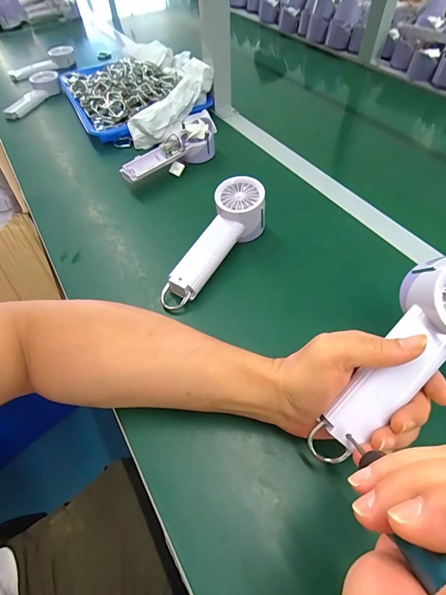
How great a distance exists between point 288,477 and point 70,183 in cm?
54.5

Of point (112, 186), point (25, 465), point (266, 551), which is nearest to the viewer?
point (266, 551)

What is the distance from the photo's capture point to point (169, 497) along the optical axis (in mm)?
279

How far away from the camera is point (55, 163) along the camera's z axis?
617 millimetres

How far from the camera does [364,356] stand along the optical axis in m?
0.233

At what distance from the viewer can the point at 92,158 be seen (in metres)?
0.605

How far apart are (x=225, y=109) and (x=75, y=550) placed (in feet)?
2.510

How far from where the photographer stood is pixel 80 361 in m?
0.281

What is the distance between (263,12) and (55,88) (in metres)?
0.715

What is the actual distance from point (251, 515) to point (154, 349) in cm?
15.7

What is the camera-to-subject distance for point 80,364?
281 millimetres

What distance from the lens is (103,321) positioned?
293 millimetres

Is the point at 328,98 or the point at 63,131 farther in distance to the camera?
the point at 328,98

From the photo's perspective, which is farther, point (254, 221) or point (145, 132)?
point (145, 132)

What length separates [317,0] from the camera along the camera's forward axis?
2.868 feet

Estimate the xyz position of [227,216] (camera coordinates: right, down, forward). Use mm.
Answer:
(5, -105, 422)

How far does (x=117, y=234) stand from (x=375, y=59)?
0.797m

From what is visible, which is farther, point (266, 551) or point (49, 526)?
point (49, 526)

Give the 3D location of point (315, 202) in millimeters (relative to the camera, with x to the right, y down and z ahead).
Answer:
(142, -146, 506)

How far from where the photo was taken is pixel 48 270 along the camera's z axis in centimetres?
51.7

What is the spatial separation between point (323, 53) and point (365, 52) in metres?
0.135

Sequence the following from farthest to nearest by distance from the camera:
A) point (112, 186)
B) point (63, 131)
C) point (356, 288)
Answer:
1. point (63, 131)
2. point (112, 186)
3. point (356, 288)

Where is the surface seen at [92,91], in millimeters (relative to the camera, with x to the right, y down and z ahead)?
(-273, -428, 685)
